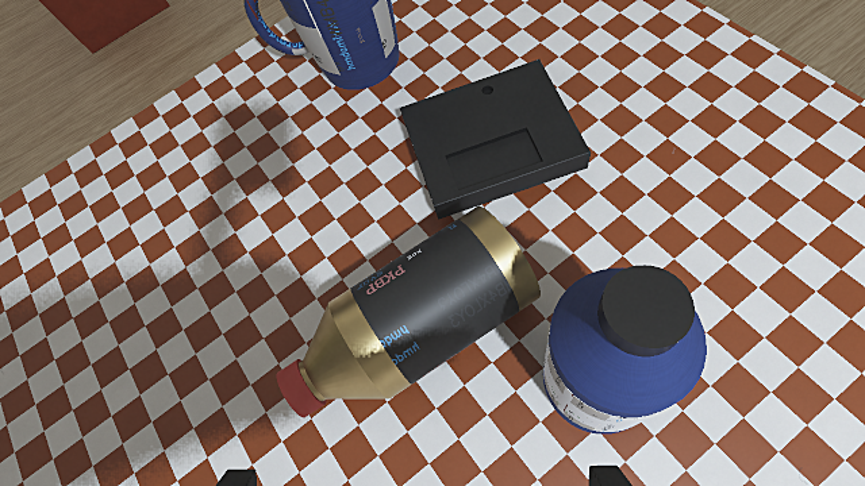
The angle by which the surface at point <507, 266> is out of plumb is 58°.
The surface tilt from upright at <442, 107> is 90°.
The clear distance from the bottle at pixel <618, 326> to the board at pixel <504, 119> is 104 mm.
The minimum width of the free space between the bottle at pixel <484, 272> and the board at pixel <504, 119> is 25 mm.
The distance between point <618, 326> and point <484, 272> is 104 mm.
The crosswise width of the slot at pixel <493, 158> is 31 mm.
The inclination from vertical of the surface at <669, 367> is 33°.
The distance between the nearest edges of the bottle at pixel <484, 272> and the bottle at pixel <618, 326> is 20 mm.
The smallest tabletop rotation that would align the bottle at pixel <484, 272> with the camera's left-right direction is 32°.
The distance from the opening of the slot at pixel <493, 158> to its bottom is 4 mm.
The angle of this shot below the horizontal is 63°.
